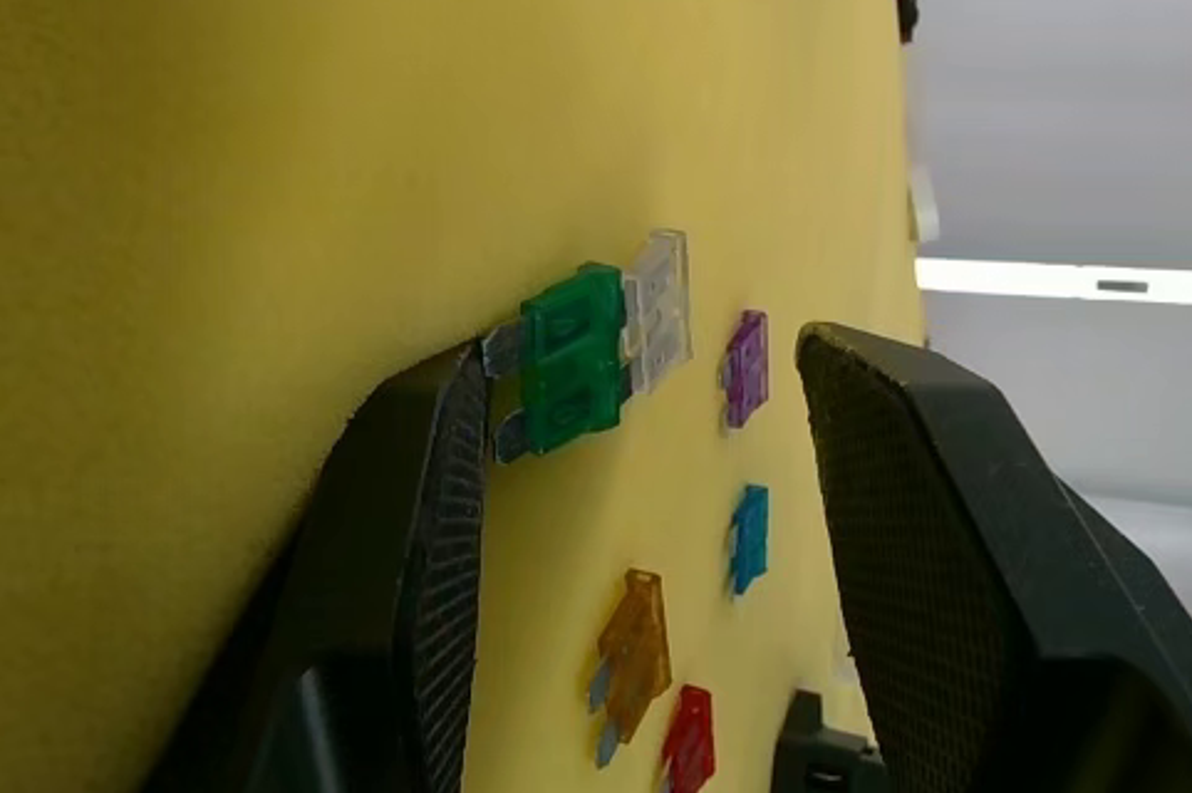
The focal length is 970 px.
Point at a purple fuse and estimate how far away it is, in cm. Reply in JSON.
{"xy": [744, 368], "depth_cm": 16.7}
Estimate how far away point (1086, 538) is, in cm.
6.0
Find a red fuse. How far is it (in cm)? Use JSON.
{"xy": [690, 739], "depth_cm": 15.1}
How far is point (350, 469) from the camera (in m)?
0.070
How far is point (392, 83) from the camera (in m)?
0.078
